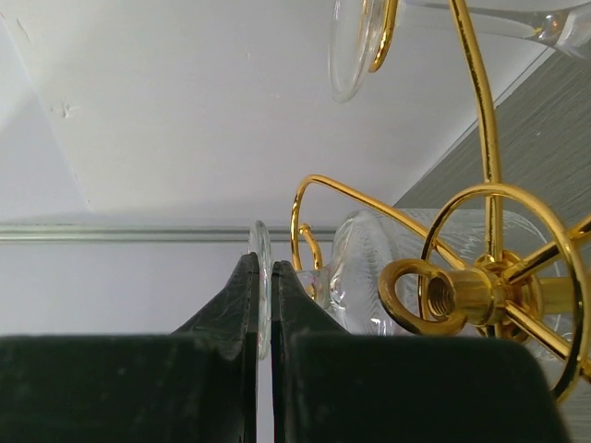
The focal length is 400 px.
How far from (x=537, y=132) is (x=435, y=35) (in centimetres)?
16.6

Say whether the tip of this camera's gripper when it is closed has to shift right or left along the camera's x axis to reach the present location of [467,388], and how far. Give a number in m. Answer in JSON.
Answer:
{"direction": "right", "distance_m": 0.024}

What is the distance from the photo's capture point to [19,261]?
2.461ft

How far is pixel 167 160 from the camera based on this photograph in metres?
0.615

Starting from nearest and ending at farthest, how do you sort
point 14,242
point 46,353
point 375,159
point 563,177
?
point 46,353 < point 563,177 < point 375,159 < point 14,242

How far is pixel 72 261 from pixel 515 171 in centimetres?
78.2

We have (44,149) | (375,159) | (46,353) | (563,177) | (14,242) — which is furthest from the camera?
(14,242)

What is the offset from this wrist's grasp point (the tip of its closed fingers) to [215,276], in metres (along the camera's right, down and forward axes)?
(-0.159, 0.099, 0.685)

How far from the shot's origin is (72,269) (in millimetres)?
770

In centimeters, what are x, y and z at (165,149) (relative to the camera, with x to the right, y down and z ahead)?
(-19.5, -10.9, 59.0)

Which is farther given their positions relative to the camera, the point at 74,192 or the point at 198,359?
the point at 74,192

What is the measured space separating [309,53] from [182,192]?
360 millimetres

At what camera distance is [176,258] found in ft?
2.722

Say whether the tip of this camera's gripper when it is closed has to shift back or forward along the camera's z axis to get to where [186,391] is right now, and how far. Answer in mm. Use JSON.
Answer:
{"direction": "back", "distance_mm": 117}

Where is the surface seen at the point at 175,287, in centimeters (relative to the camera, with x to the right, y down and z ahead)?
(-24.5, 13.5, 80.5)

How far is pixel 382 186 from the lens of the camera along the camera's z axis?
0.755 meters

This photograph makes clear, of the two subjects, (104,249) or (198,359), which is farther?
(104,249)

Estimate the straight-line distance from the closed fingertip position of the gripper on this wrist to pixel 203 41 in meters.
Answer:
0.362

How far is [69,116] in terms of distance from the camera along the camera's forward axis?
0.509 metres

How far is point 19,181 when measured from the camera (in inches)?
24.70

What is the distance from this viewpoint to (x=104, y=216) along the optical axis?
75.7 centimetres

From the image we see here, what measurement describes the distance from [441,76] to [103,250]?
0.691m

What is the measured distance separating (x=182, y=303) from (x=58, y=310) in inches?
9.07

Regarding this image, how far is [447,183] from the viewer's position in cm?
64.4

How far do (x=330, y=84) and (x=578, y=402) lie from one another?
44.5cm

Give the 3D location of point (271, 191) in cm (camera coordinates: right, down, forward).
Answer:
(-4.6, -5.5, 73.6)

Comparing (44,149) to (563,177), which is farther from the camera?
(44,149)
